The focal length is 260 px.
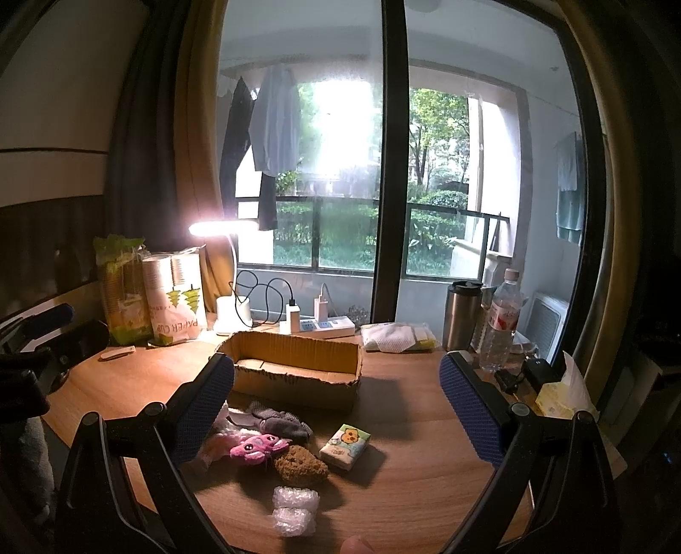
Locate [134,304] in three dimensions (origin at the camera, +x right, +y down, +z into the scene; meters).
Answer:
(-0.488, 0.063, 0.490)

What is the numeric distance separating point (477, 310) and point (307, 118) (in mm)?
718

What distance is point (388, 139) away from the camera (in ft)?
2.143

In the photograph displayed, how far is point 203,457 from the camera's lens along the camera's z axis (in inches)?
9.80

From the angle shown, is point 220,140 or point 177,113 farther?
point 220,140

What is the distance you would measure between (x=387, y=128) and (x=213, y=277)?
2.141 ft

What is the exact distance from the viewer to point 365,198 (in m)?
0.760

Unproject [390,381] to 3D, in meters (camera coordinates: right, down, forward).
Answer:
(0.108, 0.206, 0.488)

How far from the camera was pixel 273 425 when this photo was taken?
313 mm

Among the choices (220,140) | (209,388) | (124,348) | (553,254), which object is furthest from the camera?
(553,254)

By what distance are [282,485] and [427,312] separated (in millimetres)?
990

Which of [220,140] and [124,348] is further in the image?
[220,140]

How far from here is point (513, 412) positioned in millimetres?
63

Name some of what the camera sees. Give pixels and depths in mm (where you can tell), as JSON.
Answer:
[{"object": "water bottle", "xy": [502, 320]}, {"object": "tissue pack", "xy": [345, 441], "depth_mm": 307}, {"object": "power strip", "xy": [319, 326], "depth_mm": 668}, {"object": "open cardboard box", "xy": [294, 375]}, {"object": "brown sponge", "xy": [300, 465], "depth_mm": 258}, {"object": "grey sock", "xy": [279, 420], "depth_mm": 321}]

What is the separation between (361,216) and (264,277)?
0.360 m

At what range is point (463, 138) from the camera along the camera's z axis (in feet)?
3.019

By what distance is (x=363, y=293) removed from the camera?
0.840 meters

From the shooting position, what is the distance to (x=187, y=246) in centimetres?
63.7
